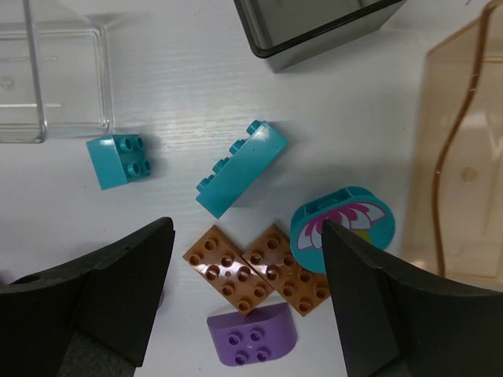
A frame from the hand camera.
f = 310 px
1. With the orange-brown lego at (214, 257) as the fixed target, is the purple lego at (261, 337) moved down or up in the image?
up
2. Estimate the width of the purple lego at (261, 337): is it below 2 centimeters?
no
